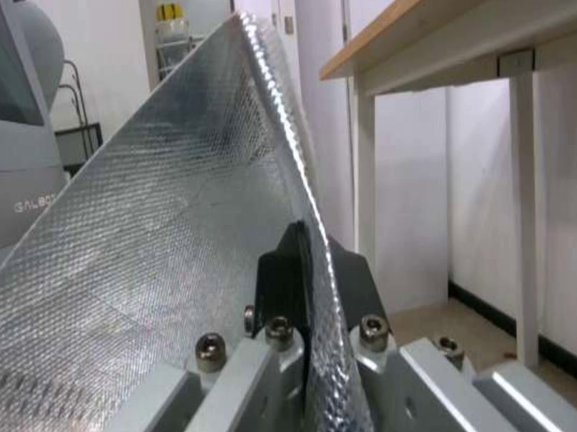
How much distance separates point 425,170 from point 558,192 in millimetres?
464

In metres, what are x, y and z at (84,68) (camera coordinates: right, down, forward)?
(-1.549, -0.844, 2.585)

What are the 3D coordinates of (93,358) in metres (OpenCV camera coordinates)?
(-0.094, 0.051, 0.160)

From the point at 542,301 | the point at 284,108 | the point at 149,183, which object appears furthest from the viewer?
the point at 542,301

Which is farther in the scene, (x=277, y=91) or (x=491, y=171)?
(x=491, y=171)

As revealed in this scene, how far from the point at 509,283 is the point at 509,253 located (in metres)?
0.079

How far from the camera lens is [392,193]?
1360 millimetres

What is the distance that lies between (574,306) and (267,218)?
3.677ft

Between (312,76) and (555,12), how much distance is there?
0.968 meters

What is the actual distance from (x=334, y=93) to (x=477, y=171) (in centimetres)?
55.6

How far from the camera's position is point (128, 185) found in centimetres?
15.6

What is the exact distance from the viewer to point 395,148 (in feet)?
4.383

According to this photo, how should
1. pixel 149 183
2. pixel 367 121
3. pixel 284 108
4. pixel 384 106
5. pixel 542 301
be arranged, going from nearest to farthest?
pixel 284 108
pixel 149 183
pixel 367 121
pixel 542 301
pixel 384 106

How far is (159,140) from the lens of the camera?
0.514 feet

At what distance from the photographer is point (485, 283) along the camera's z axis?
128.4 centimetres

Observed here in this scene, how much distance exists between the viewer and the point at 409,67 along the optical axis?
2.017ft

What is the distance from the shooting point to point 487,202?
1237mm

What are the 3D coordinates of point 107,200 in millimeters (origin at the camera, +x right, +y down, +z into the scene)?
(-82, -5, 154)

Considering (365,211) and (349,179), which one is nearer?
(365,211)

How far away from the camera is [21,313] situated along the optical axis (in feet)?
0.474

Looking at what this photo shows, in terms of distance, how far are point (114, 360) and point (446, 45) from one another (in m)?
0.516

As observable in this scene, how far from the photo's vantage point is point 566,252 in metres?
0.960
